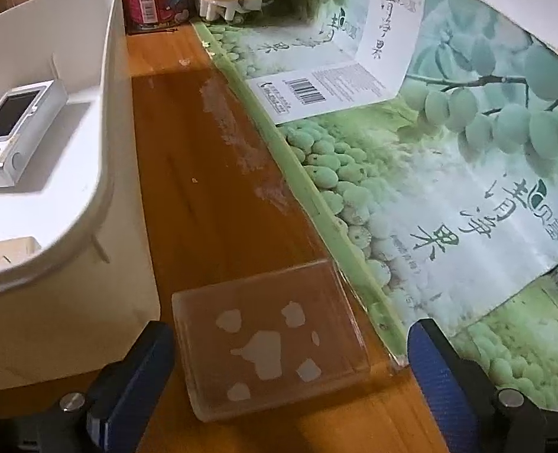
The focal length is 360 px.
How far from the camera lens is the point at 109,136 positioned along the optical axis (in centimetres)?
8.4

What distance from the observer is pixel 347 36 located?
0.267 m

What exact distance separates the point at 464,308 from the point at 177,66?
0.262 meters

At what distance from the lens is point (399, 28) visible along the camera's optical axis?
21.1cm

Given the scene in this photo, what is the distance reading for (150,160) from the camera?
19.9 cm

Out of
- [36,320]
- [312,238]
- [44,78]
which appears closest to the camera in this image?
[36,320]

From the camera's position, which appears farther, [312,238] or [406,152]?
[406,152]

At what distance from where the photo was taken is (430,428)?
117mm

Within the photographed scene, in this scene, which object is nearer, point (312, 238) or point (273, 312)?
point (273, 312)

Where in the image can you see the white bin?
[109, 140]

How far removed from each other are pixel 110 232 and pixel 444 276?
0.464 ft

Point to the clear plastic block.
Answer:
(272, 339)

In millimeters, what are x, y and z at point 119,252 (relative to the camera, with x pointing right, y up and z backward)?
(-41, -7, -88)

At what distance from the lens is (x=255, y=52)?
0.275 m

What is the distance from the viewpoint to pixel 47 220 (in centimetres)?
17.0

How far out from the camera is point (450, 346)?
0.092 m

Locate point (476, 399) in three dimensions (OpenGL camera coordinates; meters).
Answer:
(0.046, -0.041, -0.069)

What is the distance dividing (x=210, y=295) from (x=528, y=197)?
16.9 cm

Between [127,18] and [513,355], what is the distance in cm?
41.7
